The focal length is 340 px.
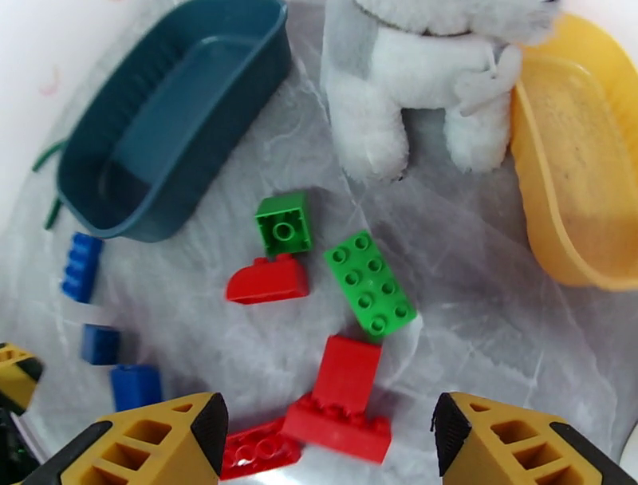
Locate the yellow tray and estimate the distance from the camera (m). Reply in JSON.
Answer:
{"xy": [550, 255], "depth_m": 0.173}

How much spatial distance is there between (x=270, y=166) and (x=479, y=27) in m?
0.187

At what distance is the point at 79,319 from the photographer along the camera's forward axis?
25.6cm

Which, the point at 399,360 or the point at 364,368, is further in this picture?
the point at 399,360

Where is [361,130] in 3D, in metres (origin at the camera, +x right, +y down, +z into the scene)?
(0.022, -0.072, 0.203)

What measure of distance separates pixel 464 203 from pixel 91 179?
337 millimetres

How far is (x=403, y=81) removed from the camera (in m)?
0.158

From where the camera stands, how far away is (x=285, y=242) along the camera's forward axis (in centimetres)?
22.6

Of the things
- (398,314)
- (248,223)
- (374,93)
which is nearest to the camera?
(374,93)

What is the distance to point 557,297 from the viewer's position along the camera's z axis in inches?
7.65

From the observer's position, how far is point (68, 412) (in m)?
0.235

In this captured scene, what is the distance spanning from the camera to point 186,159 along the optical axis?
204 millimetres

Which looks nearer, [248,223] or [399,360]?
[399,360]

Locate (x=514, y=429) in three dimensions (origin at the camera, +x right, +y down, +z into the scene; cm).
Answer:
(5.0, 4.9, 6.8)

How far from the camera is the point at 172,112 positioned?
288 millimetres

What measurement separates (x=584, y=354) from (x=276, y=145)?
0.956 ft

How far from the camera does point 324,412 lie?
0.179 m
